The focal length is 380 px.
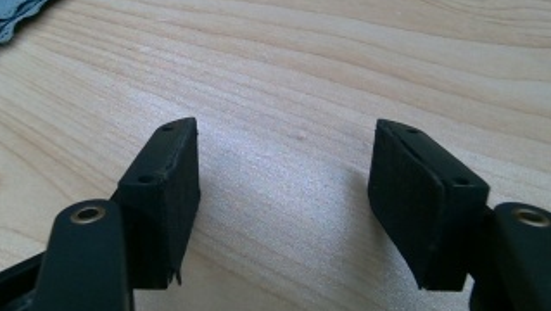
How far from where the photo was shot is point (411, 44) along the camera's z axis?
139mm

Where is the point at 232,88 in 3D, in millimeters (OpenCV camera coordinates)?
(-15, -23, 126)

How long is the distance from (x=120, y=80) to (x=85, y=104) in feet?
0.05

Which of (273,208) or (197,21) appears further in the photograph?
(197,21)

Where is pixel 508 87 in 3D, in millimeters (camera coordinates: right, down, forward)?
(80, -24, 132)

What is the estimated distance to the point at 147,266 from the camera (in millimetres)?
72

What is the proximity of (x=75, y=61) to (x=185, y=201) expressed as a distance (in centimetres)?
8.2

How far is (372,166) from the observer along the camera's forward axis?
0.337 ft

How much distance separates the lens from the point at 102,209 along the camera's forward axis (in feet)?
0.22

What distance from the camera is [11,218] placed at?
0.338 feet

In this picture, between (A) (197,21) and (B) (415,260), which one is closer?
(B) (415,260)

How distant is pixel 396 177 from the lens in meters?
0.09

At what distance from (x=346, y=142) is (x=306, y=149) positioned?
0.01m

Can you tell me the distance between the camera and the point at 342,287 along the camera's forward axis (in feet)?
0.33

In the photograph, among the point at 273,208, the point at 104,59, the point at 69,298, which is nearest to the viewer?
the point at 69,298

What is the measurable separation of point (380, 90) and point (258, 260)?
69 millimetres

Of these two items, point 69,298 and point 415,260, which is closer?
point 69,298

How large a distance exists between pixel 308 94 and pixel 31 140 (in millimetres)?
90

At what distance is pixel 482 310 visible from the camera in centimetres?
7.0

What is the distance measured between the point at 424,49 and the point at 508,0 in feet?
0.15

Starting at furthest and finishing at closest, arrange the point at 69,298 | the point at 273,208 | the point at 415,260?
the point at 273,208
the point at 415,260
the point at 69,298

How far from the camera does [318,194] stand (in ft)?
0.36

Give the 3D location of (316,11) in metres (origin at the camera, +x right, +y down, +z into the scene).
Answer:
(0.016, -0.056, 0.144)
